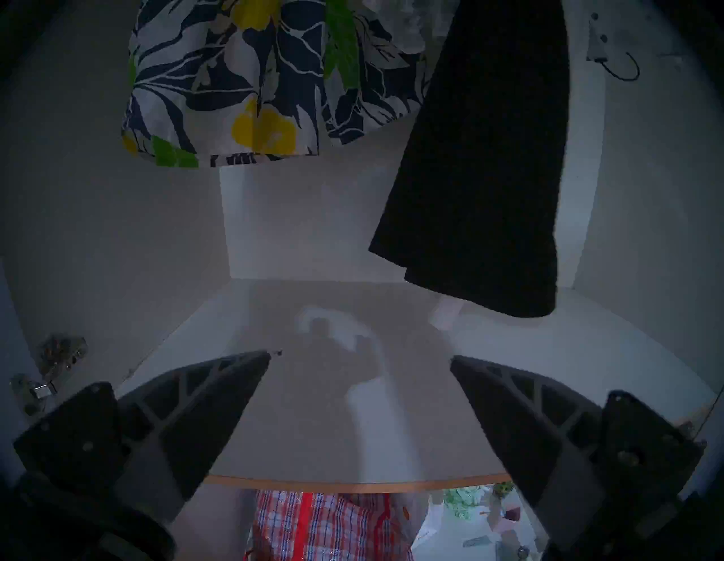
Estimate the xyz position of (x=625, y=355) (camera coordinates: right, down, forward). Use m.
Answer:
(0.509, 0.142, 0.440)

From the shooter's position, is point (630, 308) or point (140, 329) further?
point (630, 308)

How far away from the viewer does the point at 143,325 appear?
1.380 ft

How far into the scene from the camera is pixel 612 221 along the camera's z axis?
2.056 ft

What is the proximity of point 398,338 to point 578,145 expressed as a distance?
0.701m

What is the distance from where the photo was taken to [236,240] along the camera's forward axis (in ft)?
2.324

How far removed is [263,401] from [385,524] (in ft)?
2.180

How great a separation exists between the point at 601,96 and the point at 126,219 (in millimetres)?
1113

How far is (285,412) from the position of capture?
1.119 feet

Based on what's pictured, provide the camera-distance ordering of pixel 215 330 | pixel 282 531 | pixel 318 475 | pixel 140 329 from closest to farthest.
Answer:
pixel 318 475
pixel 140 329
pixel 215 330
pixel 282 531

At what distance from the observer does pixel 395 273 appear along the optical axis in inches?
29.64

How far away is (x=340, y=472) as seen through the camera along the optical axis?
26.9 centimetres

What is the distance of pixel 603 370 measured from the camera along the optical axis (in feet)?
1.332

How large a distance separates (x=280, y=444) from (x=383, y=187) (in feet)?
1.890

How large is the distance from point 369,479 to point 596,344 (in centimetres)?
51.3

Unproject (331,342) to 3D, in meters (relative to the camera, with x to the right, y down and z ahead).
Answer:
(-0.054, 0.110, 0.492)

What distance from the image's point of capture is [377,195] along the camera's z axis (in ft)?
2.203

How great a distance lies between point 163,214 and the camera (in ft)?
1.514

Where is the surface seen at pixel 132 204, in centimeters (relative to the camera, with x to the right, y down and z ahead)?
(-36.2, -12.2, 38.2)

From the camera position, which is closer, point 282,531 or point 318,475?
point 318,475

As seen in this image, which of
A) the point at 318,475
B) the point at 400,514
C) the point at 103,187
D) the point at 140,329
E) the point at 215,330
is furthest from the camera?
the point at 400,514

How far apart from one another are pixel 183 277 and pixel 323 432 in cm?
42.9

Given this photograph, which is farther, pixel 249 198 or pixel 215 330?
pixel 249 198
